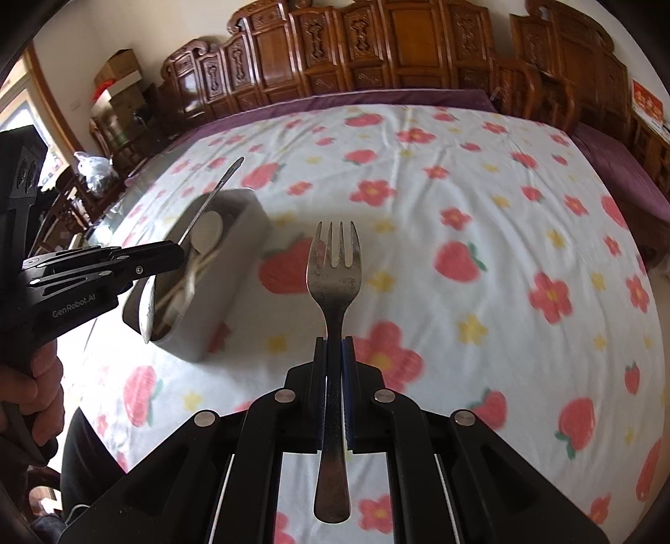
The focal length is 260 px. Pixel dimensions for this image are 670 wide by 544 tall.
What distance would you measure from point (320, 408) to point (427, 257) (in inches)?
7.92

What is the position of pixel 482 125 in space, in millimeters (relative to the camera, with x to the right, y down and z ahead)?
(295, -312, 378)

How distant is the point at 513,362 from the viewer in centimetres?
16.7

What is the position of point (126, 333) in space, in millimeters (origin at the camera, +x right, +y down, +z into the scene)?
(-303, 75, 282)

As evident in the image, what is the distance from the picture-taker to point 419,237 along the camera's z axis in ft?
0.843

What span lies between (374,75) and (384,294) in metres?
1.164

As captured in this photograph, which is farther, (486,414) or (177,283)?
(177,283)

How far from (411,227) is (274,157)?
31.4cm

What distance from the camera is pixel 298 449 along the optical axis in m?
0.065

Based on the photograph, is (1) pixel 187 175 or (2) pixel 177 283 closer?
(2) pixel 177 283

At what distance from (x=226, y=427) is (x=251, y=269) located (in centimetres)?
23.4

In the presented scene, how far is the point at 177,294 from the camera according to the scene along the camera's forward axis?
10.30 inches

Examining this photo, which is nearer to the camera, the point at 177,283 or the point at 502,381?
the point at 502,381

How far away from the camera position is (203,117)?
129.7 centimetres

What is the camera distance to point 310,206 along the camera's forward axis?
323 millimetres

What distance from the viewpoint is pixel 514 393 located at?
0.153 meters

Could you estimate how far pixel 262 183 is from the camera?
1.280 feet
